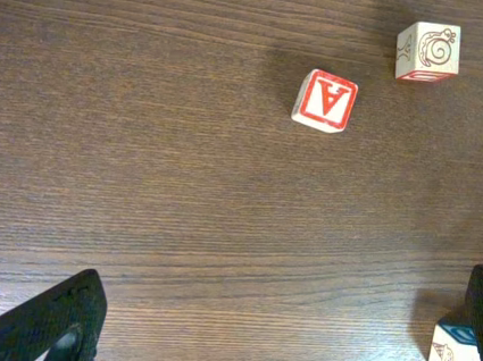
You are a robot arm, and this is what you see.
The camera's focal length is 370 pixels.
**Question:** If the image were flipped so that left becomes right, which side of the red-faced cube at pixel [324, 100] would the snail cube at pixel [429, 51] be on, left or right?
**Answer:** Left

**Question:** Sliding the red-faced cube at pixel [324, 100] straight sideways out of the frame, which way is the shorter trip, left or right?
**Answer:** Right

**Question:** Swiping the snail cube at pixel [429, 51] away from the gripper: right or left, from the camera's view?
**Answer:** Right

